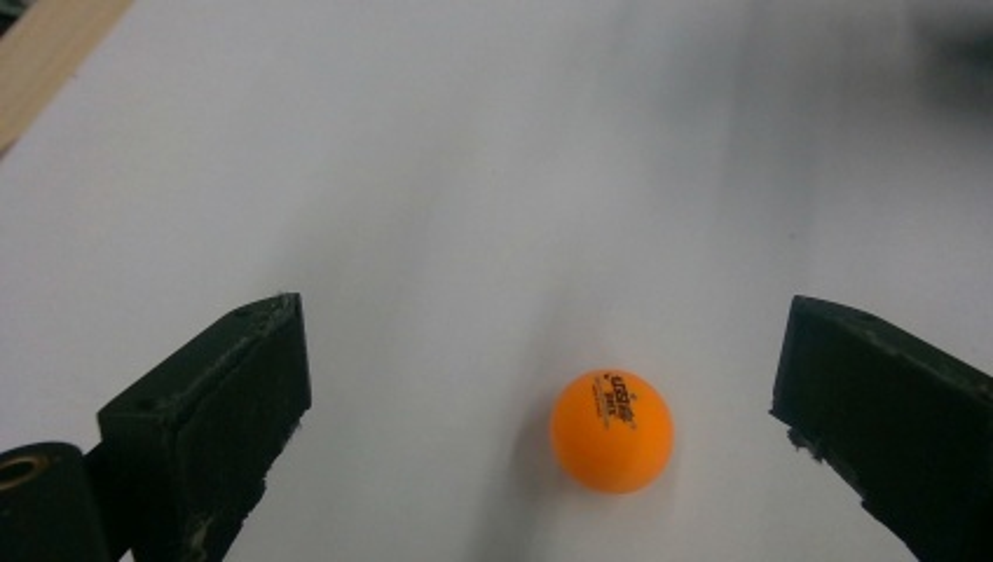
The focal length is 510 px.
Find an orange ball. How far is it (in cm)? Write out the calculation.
Pixel: (612, 420)
Edge pixels: (551, 432), (673, 432)
Span in pixels = 673 - 551 = 122 px
Actual span ≈ 3.8 cm
Distance = focal length × actual span / span in pixels = 510 × 3.8 / 122 = 15.9 cm
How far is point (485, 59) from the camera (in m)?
0.271
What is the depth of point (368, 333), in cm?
21.2
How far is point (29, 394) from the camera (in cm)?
20.7
